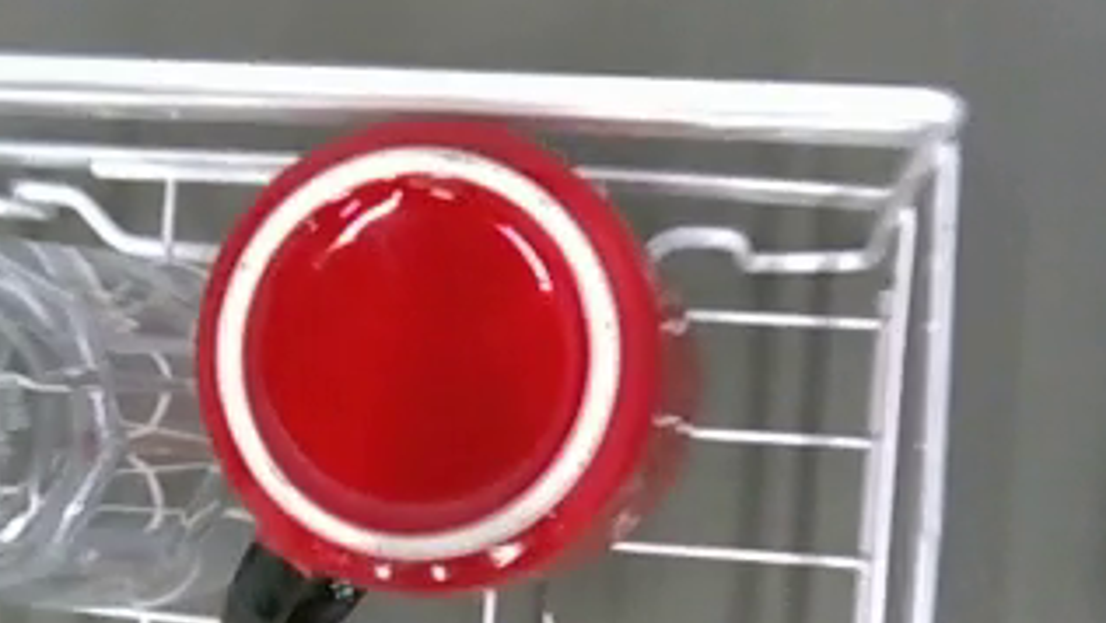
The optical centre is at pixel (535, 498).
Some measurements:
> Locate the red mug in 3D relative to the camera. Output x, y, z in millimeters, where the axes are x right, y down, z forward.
(-15, -24, 232)
